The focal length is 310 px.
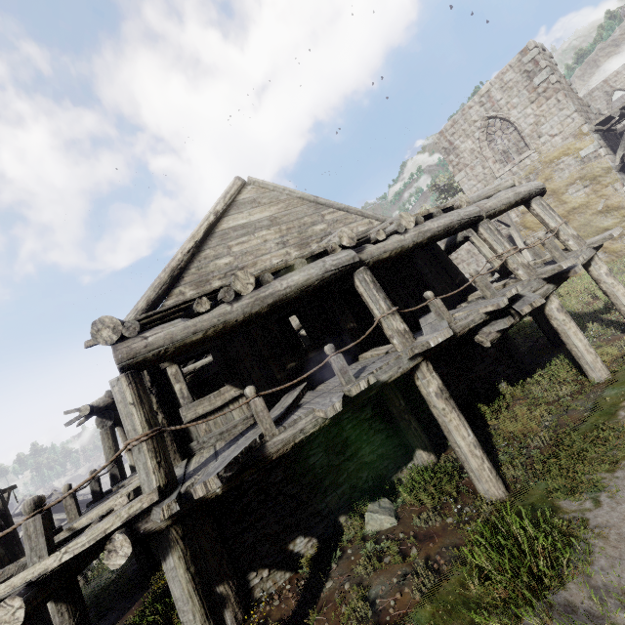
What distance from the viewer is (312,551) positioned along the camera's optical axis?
621 centimetres

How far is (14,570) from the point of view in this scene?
4.93 metres

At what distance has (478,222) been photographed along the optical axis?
795cm

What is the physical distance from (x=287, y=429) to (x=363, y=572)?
108 inches

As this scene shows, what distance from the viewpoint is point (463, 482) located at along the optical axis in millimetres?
6172

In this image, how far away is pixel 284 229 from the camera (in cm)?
895

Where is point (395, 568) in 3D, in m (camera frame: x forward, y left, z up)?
(4.99, -1.32, -4.09)

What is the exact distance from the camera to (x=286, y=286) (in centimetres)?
565

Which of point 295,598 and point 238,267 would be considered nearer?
point 295,598

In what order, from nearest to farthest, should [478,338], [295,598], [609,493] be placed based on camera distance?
1. [609,493]
2. [295,598]
3. [478,338]

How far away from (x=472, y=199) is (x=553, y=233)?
2736 mm

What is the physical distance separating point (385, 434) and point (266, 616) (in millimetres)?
3994

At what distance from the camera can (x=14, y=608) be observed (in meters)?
3.11

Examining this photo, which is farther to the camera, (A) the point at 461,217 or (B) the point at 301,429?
(A) the point at 461,217

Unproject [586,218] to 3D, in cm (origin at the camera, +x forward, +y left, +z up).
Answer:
(1555, -1363, 469)

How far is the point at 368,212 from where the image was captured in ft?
32.6

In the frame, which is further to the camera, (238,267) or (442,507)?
(238,267)

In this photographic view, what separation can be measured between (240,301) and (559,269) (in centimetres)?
696

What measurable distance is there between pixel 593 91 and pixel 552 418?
40287 millimetres

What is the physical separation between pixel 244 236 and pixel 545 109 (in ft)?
55.6

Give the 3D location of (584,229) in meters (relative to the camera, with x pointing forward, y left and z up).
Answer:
(15.73, -13.69, 4.20)

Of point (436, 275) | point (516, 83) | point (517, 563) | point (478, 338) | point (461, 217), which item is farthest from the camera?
point (516, 83)

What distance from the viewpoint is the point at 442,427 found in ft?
18.5
